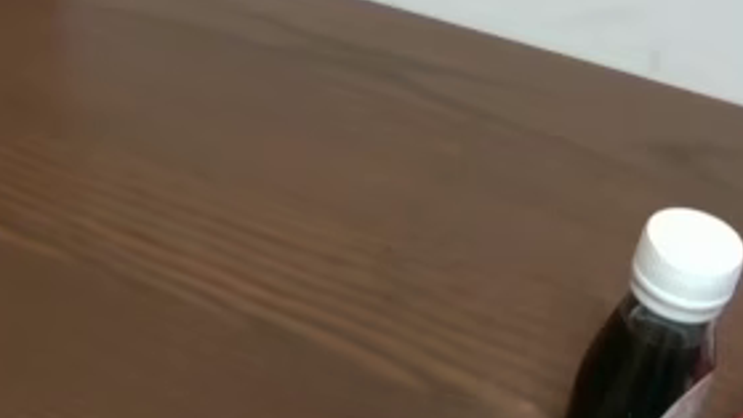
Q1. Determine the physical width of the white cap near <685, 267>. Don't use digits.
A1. one inch

